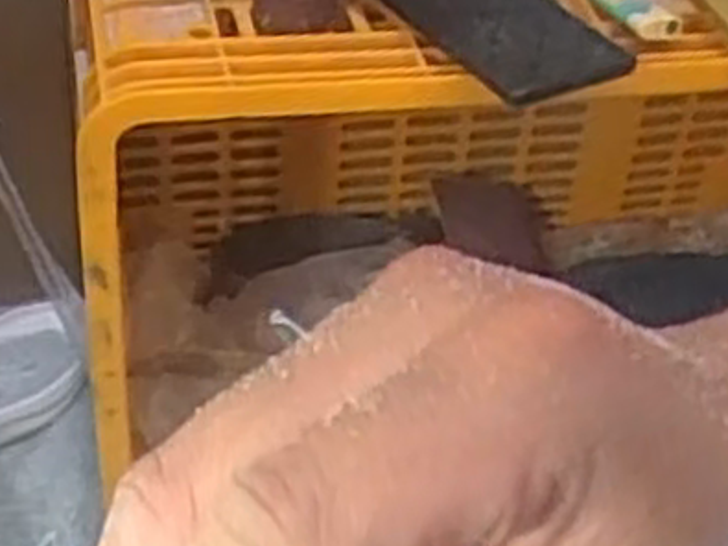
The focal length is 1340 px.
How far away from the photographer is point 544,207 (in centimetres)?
124.5

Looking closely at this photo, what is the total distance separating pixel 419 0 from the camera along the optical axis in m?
0.694

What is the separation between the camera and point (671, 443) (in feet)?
0.611

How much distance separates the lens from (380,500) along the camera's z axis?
166 mm

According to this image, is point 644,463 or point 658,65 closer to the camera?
point 644,463

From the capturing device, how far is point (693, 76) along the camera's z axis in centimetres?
67.0

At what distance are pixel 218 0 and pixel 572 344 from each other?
564 millimetres

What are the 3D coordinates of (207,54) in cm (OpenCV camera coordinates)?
(-7.7, -10.7, 65.4)

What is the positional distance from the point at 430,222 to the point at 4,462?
431mm

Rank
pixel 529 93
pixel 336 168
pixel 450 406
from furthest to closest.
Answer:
pixel 336 168, pixel 529 93, pixel 450 406

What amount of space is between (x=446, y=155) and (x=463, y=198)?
52mm

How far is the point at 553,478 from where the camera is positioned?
0.175 metres

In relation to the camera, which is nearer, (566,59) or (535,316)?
(535,316)

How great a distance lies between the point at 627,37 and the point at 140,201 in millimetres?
553

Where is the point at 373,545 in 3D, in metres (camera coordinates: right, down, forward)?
(0.001, 0.033, 0.166)

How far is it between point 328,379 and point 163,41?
0.511 metres

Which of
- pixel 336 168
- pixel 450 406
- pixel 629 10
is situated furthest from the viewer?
pixel 336 168

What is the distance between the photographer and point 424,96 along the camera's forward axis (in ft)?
2.132

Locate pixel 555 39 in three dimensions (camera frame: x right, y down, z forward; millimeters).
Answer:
(91, -111, 638)

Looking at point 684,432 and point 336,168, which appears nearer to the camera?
point 684,432

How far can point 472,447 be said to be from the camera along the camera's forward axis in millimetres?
171

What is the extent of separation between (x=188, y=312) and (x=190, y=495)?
2.633 feet

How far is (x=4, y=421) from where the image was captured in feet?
3.481
